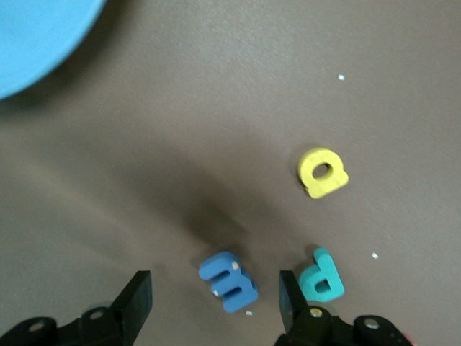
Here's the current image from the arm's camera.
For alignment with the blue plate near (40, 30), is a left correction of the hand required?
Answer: yes
